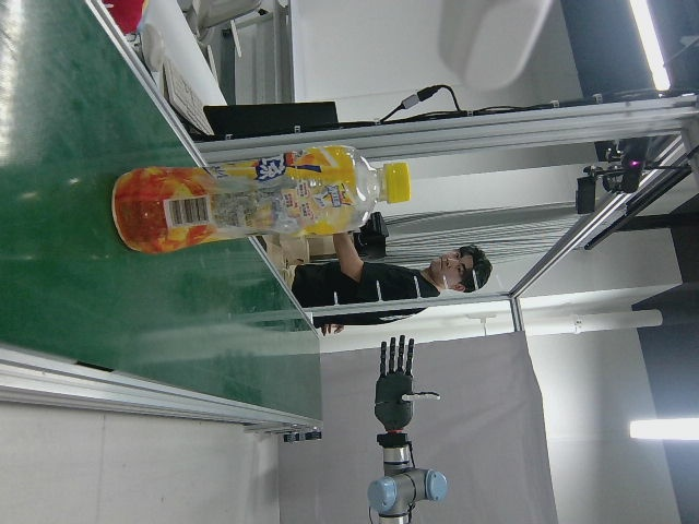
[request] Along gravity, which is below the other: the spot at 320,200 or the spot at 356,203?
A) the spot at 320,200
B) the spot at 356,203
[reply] A) the spot at 320,200
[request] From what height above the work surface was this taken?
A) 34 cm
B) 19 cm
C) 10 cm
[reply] B) 19 cm
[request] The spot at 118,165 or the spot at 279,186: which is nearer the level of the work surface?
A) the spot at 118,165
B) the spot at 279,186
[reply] A) the spot at 118,165
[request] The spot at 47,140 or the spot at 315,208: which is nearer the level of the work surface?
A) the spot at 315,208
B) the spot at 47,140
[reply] B) the spot at 47,140
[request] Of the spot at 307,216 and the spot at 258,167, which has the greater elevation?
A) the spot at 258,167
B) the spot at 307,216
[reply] B) the spot at 307,216
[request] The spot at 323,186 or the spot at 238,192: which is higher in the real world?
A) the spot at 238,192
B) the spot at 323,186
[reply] B) the spot at 323,186
